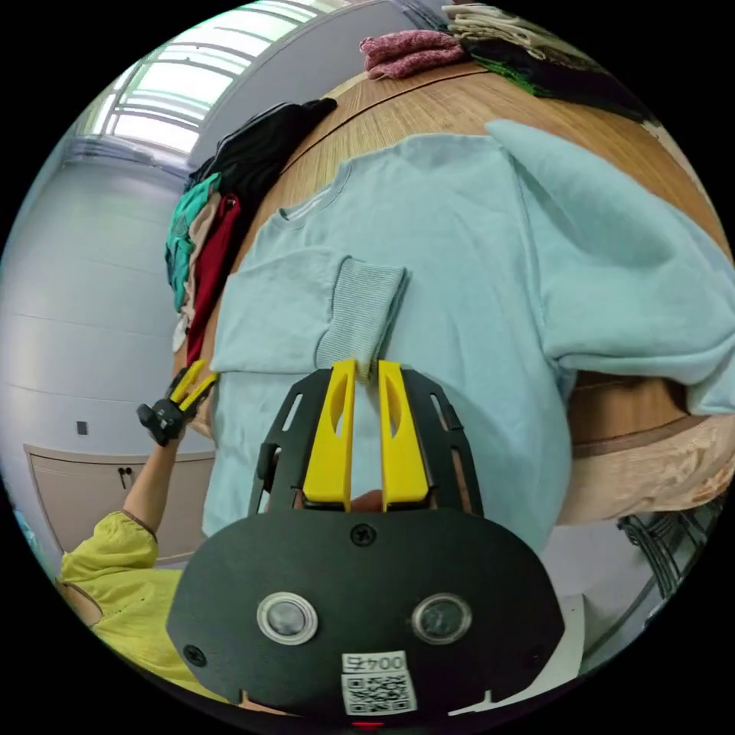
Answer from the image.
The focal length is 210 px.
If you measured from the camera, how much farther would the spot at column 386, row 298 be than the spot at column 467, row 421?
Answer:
roughly 5.0 cm
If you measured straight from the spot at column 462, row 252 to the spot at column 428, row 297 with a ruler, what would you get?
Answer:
roughly 5.7 cm
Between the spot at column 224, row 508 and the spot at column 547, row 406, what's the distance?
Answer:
roughly 65.0 cm
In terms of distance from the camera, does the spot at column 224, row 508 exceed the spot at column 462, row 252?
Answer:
yes
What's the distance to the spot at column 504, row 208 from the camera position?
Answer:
roughly 14.6 cm
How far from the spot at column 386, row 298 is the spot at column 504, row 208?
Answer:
roughly 15.6 cm
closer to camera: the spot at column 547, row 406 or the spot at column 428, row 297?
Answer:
the spot at column 547, row 406
